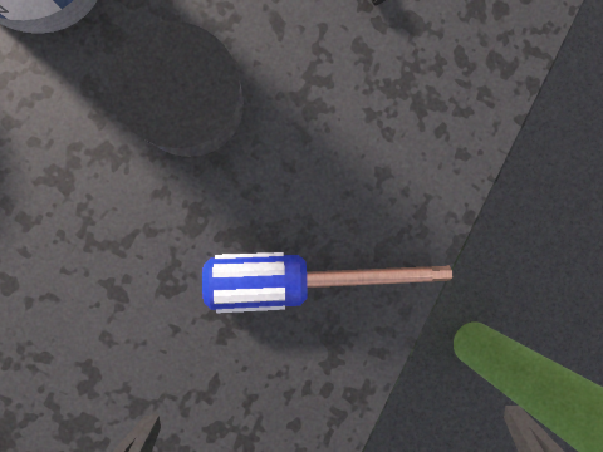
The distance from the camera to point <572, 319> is 1.001 m.
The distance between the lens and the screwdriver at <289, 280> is 0.209 m.
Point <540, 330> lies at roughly 0.997 m from the camera.
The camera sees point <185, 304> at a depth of 0.231 m.
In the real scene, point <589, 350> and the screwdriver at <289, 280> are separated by 1.049 m, point to point.
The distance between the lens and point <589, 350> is 1.007 m.
